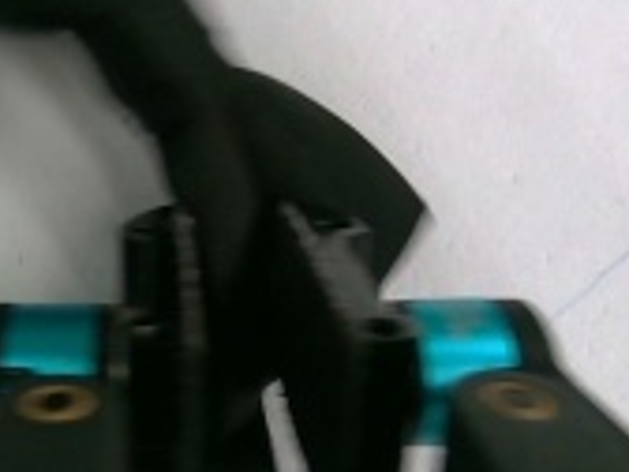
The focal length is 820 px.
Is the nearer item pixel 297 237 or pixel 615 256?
pixel 297 237

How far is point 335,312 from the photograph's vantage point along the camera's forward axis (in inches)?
3.06

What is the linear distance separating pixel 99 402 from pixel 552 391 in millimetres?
38

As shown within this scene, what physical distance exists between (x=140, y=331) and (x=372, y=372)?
0.071ft

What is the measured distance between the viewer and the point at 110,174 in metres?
0.11

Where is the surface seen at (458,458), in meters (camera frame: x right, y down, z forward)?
(0.011, 0.018, 0.068)

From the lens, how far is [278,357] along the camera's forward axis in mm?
91

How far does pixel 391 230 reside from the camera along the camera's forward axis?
10.4 cm

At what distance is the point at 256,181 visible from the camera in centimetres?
9.7

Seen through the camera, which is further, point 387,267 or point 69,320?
point 387,267

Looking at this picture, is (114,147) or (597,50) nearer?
(114,147)

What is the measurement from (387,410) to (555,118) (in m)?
0.08

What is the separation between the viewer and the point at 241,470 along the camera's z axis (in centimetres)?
9.6

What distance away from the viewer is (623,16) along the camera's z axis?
0.14m

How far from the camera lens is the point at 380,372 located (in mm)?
74

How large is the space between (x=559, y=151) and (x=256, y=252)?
6.2 cm

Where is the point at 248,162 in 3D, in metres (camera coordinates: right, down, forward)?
(-0.008, -0.009, 0.096)

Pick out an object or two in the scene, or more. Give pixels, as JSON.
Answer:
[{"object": "bow tie", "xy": [181, 114]}]
